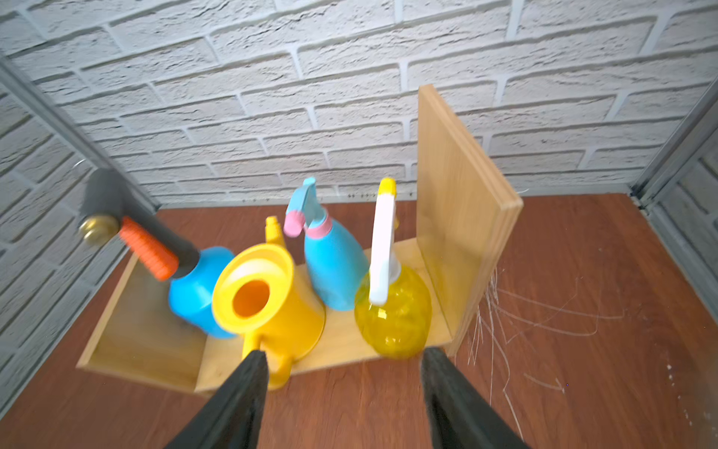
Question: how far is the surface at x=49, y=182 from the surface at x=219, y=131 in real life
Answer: Looks like 43.2 centimeters.

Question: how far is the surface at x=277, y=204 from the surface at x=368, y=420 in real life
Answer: Looks like 48.5 centimeters.

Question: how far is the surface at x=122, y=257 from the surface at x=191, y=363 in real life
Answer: Looks like 58.3 centimeters.

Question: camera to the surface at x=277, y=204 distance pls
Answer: I'd estimate 66.4 centimeters.

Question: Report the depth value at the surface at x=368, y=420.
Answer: That's 34.3 centimeters.

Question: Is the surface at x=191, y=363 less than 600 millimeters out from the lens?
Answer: Yes.

